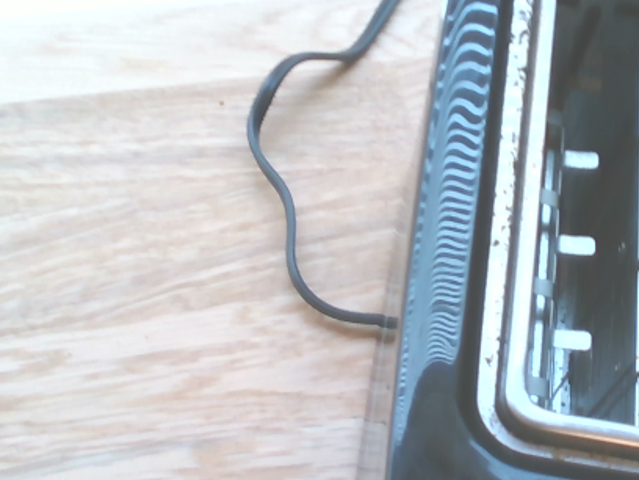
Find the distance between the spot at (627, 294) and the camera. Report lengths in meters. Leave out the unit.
0.205
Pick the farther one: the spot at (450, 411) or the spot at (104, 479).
spot at (104, 479)
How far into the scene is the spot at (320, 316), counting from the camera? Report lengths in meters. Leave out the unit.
0.333
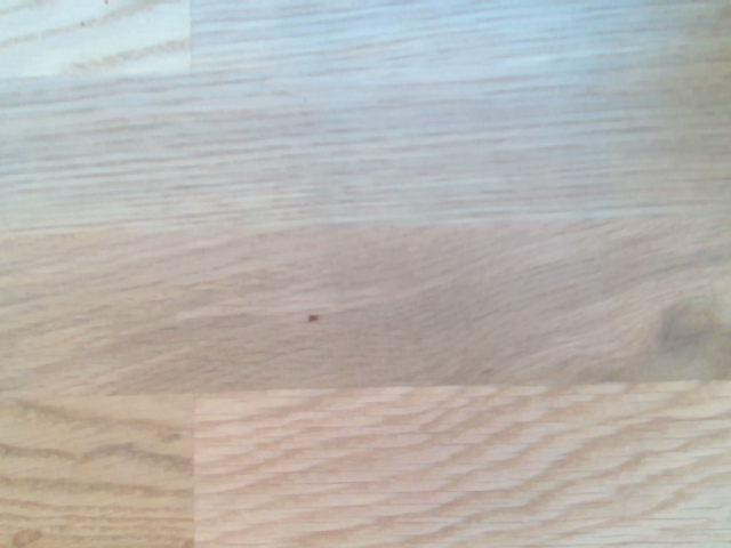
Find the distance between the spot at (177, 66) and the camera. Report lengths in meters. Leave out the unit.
0.186
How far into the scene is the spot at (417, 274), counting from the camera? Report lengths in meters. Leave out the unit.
0.182
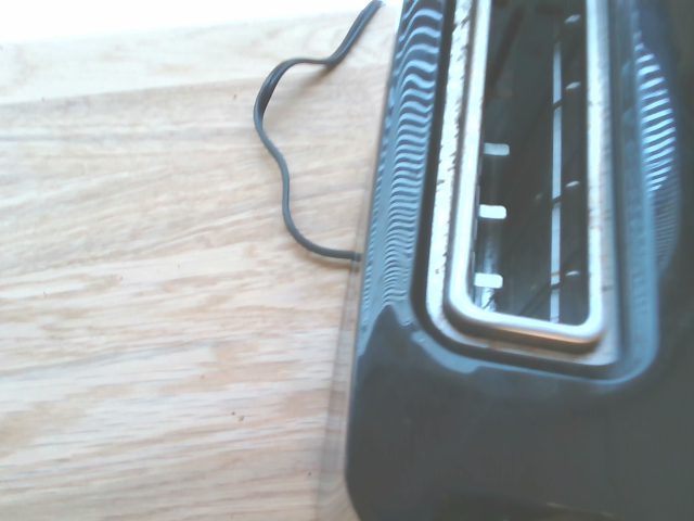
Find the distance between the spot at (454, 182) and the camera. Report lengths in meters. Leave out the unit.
0.163
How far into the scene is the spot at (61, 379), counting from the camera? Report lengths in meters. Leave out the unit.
0.276
